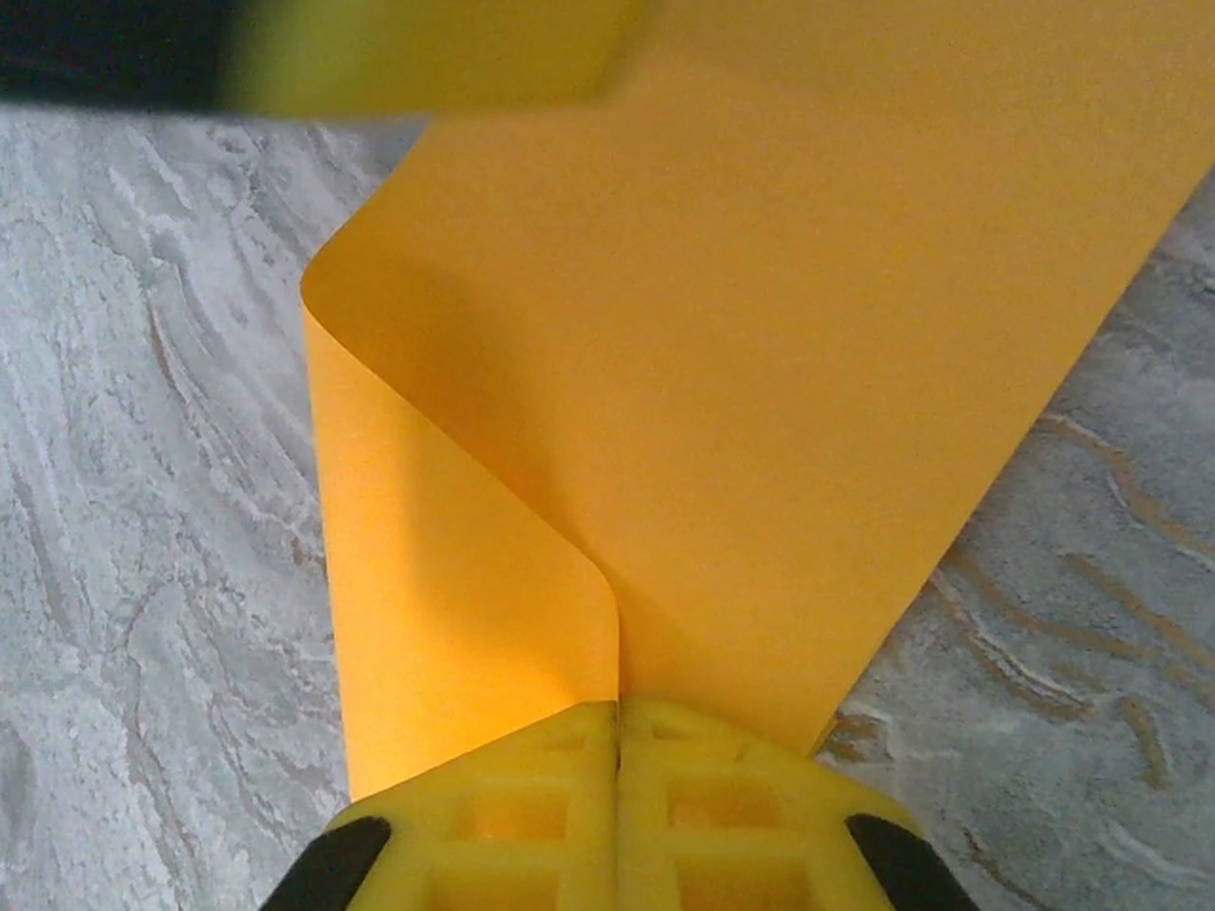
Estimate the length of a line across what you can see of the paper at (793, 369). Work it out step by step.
Actual size ≈ 11.0 cm
Edges: (318, 416), (1085, 341)
Size in the image = √((1085 − 318)² + (416 − 341)²) = 771 px
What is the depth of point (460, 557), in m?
0.11
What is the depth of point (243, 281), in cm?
13.9
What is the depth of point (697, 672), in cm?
9.2
